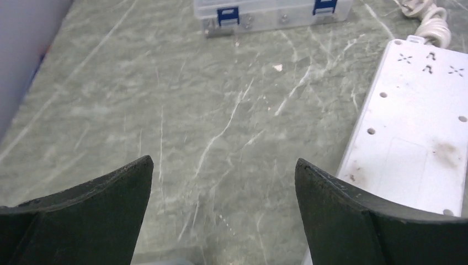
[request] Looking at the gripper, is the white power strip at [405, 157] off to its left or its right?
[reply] Right.
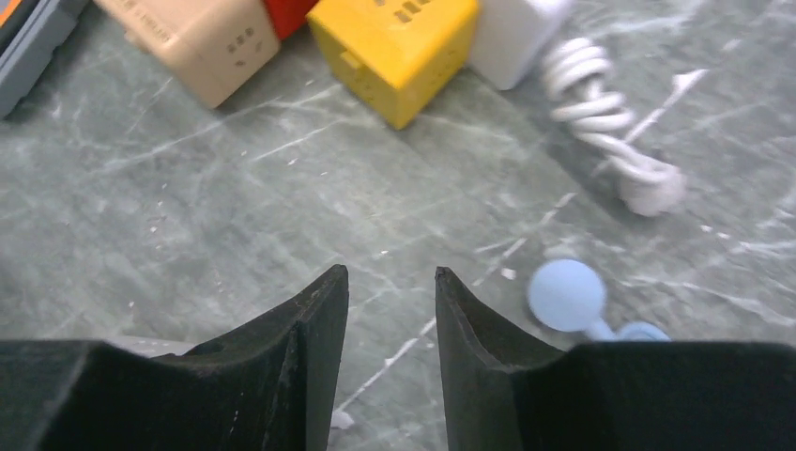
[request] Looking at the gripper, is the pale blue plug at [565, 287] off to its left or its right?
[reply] Right.
